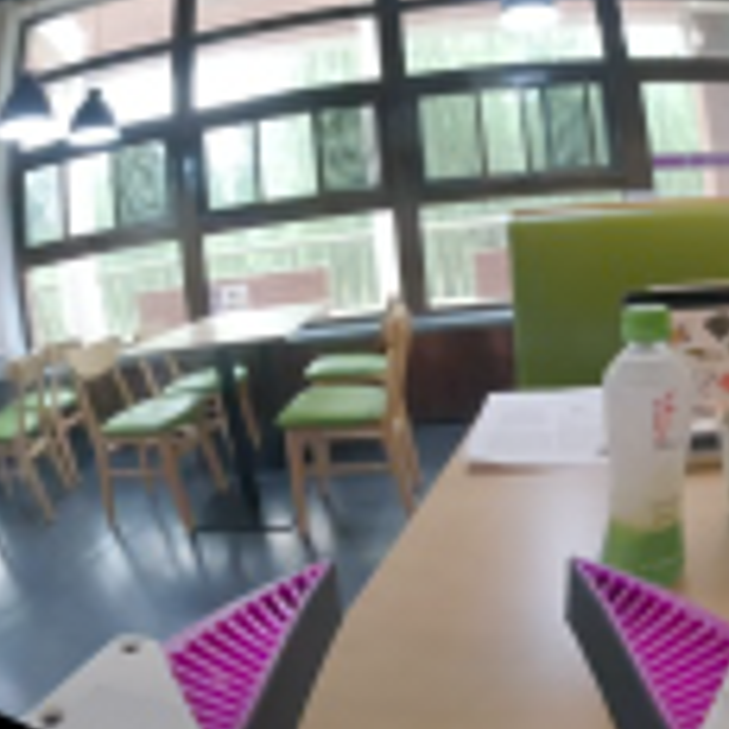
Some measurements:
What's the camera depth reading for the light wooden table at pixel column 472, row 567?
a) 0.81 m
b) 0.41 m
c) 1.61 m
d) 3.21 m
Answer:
b) 0.41 m
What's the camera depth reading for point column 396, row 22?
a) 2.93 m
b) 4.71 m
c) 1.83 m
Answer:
a) 2.93 m
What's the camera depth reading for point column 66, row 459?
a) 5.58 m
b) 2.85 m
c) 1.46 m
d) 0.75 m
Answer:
b) 2.85 m
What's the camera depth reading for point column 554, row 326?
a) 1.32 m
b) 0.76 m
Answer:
a) 1.32 m
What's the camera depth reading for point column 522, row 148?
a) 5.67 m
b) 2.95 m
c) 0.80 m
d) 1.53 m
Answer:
b) 2.95 m
